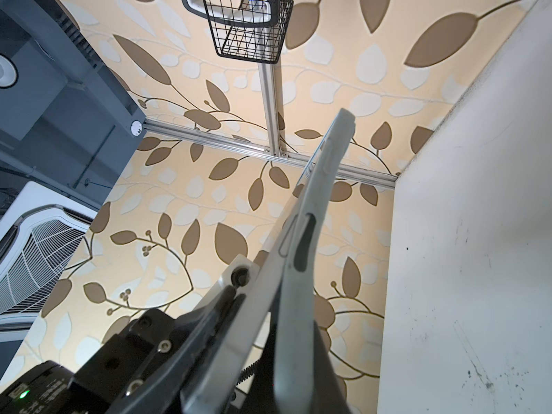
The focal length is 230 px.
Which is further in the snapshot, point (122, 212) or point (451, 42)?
point (122, 212)

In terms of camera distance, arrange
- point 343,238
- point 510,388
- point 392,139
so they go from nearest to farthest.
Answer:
point 510,388 < point 392,139 < point 343,238

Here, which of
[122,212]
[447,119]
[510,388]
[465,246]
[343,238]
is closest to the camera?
[510,388]

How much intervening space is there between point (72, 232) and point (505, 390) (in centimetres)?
220.7

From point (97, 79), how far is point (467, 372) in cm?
255.4

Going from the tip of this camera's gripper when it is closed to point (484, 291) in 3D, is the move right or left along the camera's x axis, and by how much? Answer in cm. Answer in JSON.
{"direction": "right", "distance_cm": 25.7}

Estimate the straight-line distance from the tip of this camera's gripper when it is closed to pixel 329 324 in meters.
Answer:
0.618

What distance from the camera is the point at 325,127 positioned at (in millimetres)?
652

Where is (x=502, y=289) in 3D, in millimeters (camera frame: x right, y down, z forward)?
(261, 89, 252)

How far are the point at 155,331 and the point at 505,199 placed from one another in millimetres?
395

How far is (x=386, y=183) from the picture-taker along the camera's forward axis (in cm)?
75.1

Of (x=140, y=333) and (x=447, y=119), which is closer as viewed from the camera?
(x=140, y=333)

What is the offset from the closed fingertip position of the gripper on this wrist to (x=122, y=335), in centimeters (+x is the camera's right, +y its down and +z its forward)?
(-11.4, 3.5, 7.6)

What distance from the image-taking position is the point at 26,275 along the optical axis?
60.66 inches

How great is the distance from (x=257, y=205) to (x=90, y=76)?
194.1 centimetres

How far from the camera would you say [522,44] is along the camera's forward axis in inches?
11.53

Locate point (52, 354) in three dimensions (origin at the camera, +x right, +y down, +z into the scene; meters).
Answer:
(-0.581, 0.358, 0.653)

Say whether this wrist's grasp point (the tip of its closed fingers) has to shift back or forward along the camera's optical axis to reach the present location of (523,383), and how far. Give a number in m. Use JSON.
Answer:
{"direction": "forward", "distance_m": 0.114}

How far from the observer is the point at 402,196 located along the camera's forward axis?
62.9 cm

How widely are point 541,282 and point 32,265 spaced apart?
2234 mm

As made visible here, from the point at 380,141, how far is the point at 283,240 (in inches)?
25.12

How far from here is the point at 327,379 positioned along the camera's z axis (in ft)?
0.217

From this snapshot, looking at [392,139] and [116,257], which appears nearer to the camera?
[392,139]

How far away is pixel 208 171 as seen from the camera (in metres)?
0.832

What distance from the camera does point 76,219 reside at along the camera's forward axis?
1707 millimetres

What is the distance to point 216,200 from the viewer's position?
791 mm

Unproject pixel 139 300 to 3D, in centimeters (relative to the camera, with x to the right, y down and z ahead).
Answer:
(-38.5, 24.8, 69.2)
